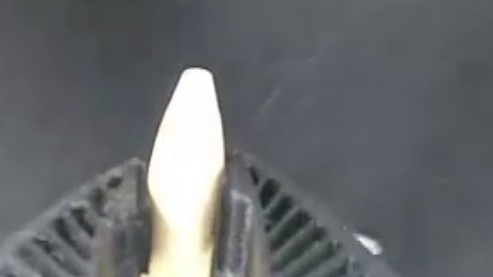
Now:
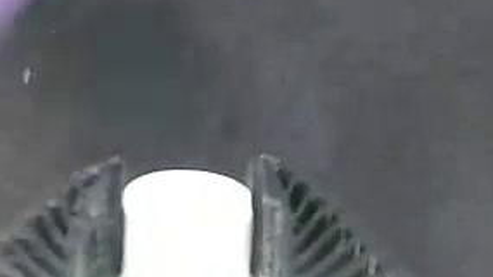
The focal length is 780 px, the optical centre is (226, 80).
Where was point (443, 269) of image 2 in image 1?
out of view
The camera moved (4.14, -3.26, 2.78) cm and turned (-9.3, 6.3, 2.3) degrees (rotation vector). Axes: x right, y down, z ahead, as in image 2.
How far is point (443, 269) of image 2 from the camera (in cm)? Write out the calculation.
Match in image 1: out of view, so can't triangulate
Estimated depth ≈ 18.7 cm
